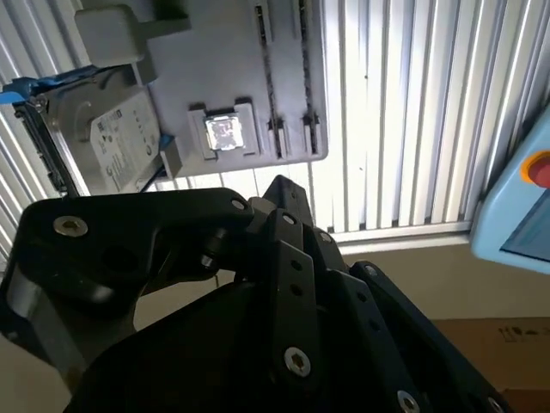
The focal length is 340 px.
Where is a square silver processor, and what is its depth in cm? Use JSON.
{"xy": [224, 129], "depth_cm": 34.1}
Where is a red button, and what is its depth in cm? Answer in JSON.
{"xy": [539, 171], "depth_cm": 32.5}
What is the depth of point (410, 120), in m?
0.35
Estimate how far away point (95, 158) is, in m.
0.24
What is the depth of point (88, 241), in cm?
7.1
